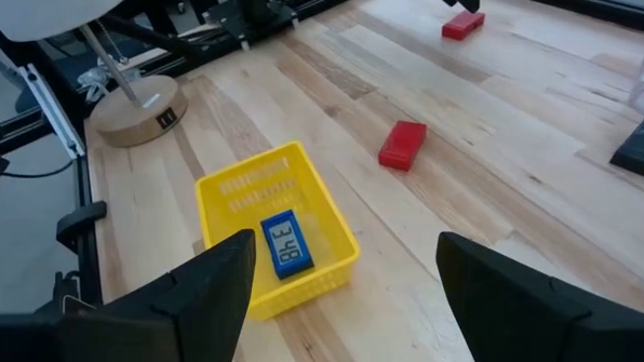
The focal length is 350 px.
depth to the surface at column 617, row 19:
19.5 inches
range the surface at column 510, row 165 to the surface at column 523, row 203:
1.9 inches
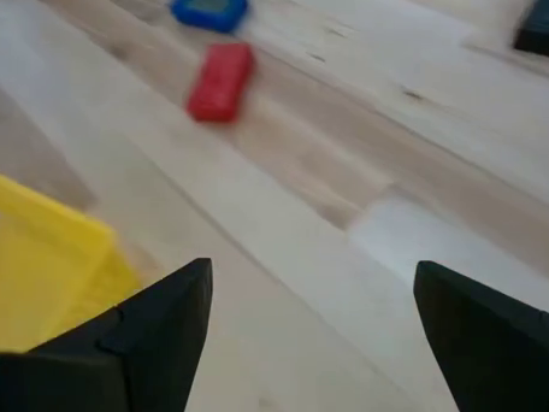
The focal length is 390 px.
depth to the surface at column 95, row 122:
12.3 inches
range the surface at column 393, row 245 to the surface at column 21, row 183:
10.9 inches
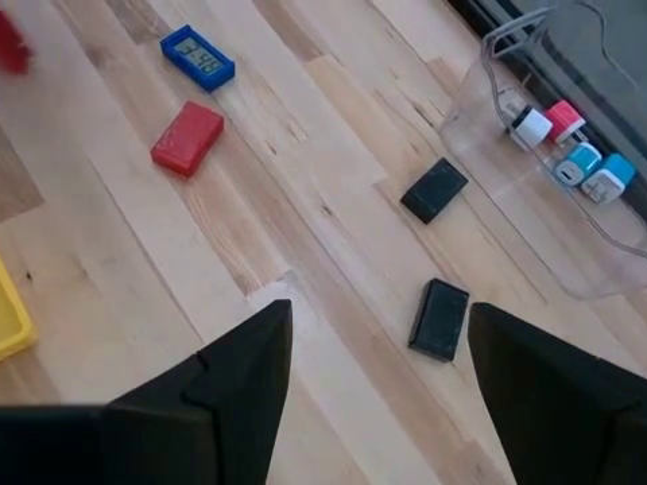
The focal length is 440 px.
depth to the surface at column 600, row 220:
17.8 inches
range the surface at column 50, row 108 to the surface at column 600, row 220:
21.2 inches
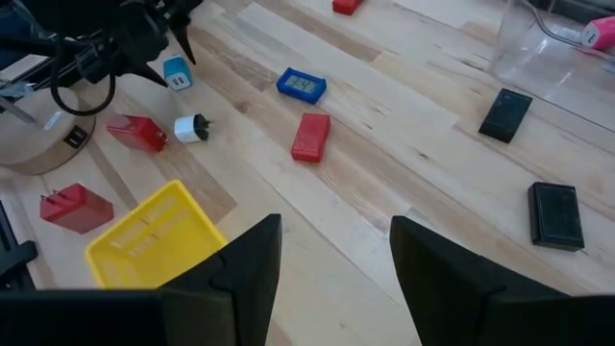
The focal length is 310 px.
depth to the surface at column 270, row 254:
3.4 inches
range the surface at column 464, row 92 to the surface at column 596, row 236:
8.1 inches
